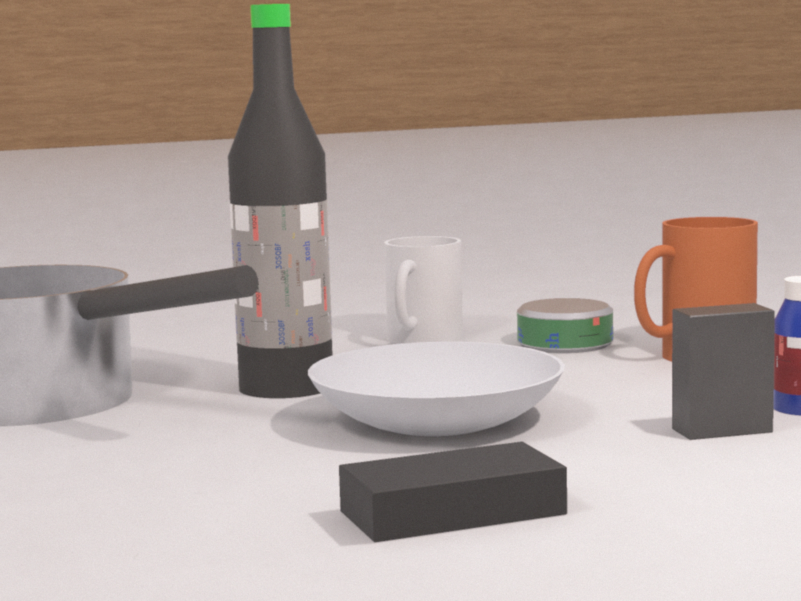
- the bottle located at (279, 224) depth: 116.1 cm
- pixel (669, 127) camera depth: 418.6 cm
- the mug located at (699, 269)–the box located at (723, 370) distance: 22.7 cm
- range to the mug located at (699, 269): 124.2 cm
- 3D dist the bottle located at (279, 224) to the bowl located at (436, 379): 16.9 cm
- est. distance pixel (672, 560) to pixel (423, 329): 58.8 cm
- the box located at (723, 370) distance to camera: 102.9 cm
- 3D distance between pixel (303, 449) and pixel (228, 305): 58.5 cm
